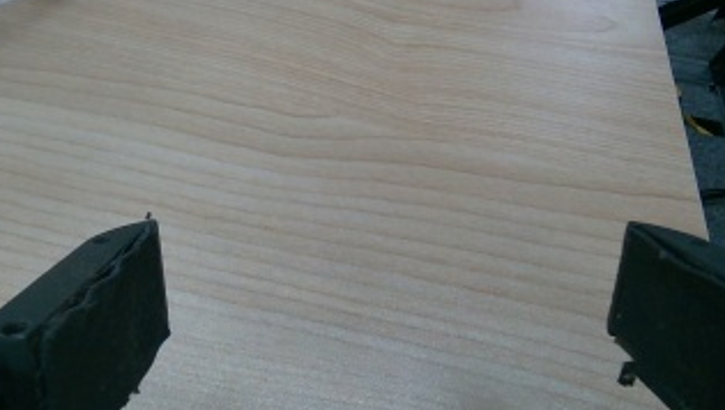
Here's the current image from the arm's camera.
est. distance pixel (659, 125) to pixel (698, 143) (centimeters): 127.8
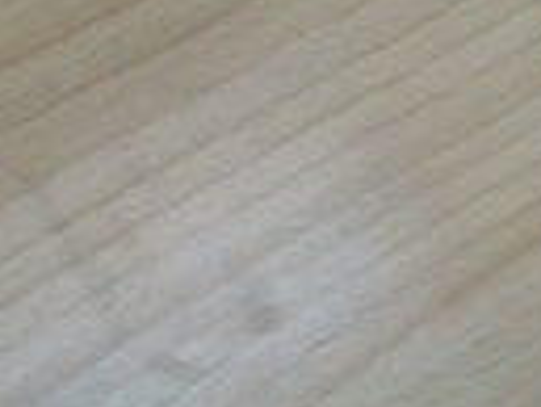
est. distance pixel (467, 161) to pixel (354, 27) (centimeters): 3.2
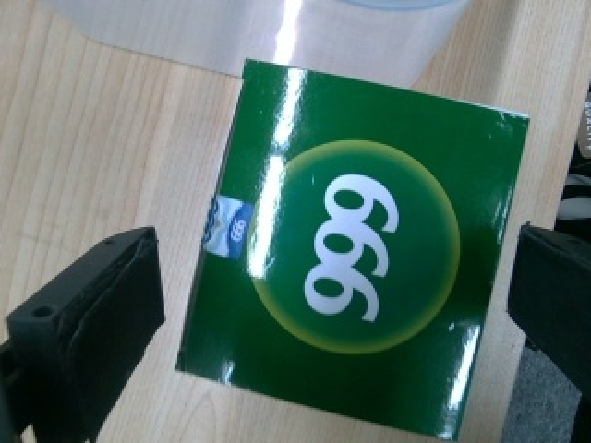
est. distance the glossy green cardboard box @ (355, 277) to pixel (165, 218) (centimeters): 11.4
